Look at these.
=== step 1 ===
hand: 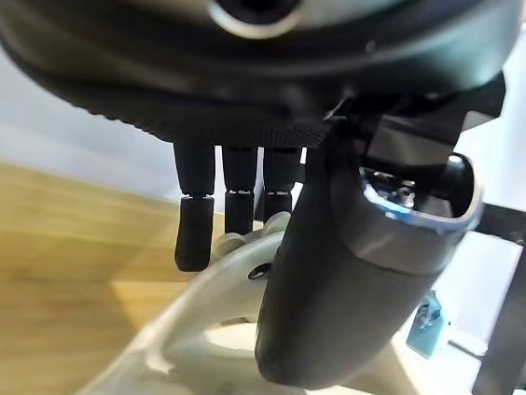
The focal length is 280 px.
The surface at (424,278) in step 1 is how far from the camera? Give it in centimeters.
6.3 cm
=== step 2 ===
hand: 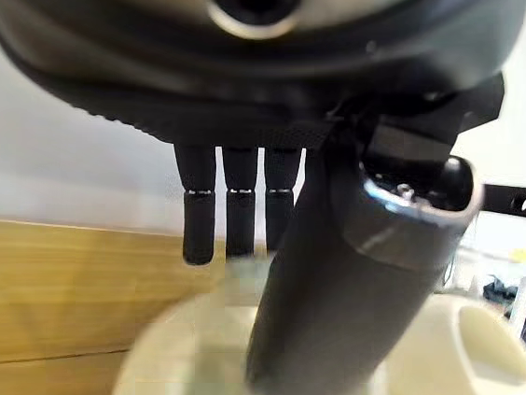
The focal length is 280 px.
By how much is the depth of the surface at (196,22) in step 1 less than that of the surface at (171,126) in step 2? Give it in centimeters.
2.5 cm
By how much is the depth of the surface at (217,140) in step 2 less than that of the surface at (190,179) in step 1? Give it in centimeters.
8.2 cm
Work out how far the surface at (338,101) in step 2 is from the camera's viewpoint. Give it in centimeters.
5.9 cm
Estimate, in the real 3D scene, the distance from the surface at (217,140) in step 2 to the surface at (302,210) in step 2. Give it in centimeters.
3.2 cm
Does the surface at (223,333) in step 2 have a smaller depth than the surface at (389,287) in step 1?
nope
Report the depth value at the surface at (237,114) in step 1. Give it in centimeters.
6.2 cm
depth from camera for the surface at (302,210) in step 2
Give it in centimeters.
6.6 cm
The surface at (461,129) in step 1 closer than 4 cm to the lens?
nope
